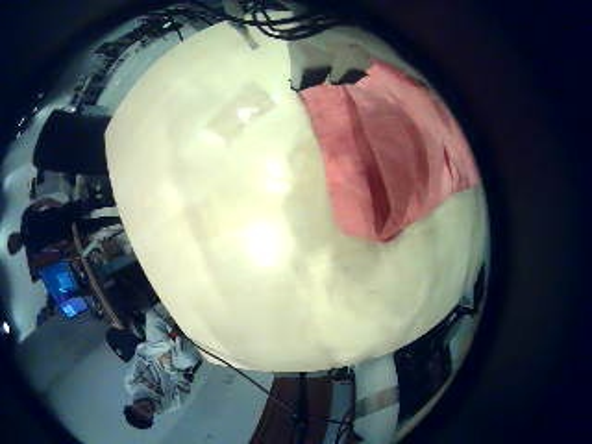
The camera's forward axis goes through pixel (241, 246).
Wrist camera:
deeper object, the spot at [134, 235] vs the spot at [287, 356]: The spot at [134, 235].
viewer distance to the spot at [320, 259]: 13.8 centimetres.
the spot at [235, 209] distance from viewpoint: 15.6 centimetres.
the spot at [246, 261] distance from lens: 17.3 centimetres.
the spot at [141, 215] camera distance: 22.5 centimetres.
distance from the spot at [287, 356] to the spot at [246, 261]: 20.5 centimetres.
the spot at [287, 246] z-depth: 14.8 centimetres.
